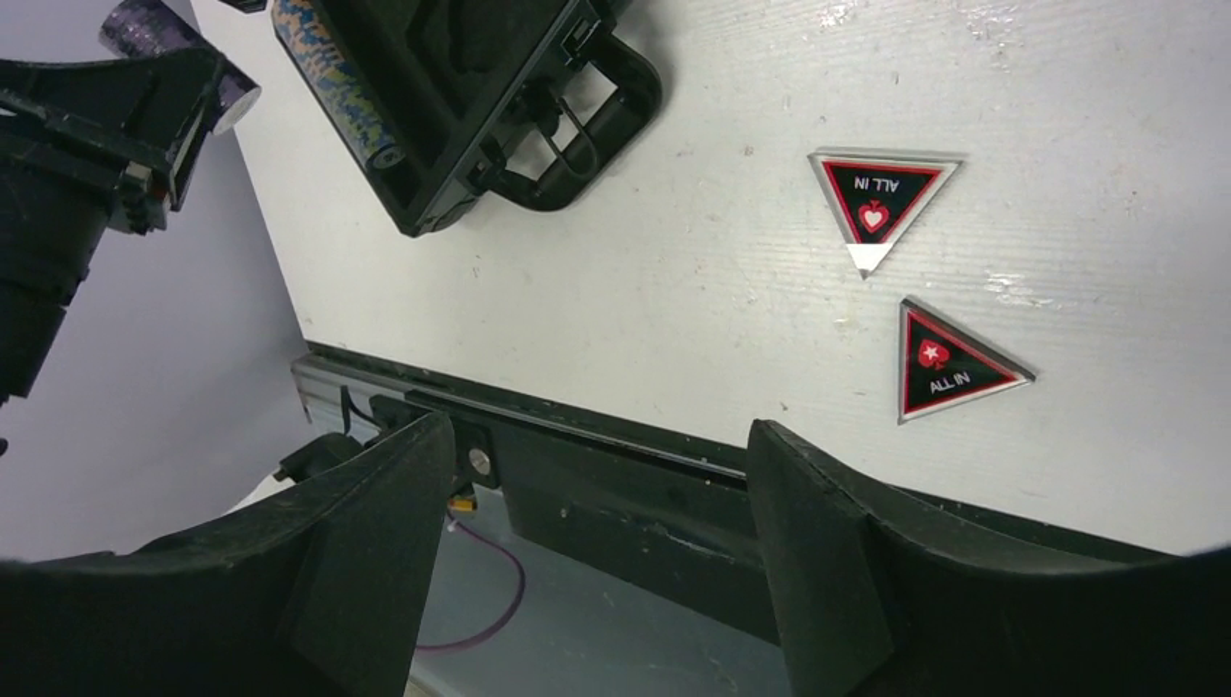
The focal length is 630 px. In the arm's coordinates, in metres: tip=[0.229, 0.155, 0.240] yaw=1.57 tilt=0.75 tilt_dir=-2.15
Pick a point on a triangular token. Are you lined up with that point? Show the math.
Triangular token: pixel (955, 371)
Going straight down, the gripper lands at: (887, 213)
Offset right in the picture ≈ 0.049 m
Offset up in the picture ≈ -0.073 m
Picture right, in the arm's axes = (cos(yaw), sin(yaw)) = (cos(1.57), sin(1.57)) = (0.001, 1.000)
Picture up, in the arm's axes = (-sin(yaw), cos(yaw)) = (-1.000, 0.001)
Move = offset right * picture right + offset up * picture up = 0.049 * (0.001, 1.000) + (-0.073) * (-1.000, 0.001) = (0.073, 0.049) m
Target = tip + move = (0.229, 0.155) + (0.073, 0.049) = (0.302, 0.204) m
Distance to move = sqrt(0.073^2 + 0.049^2) = 0.088 m
Lined up (within 0.02 m)? 0.088 >= 0.02, so no
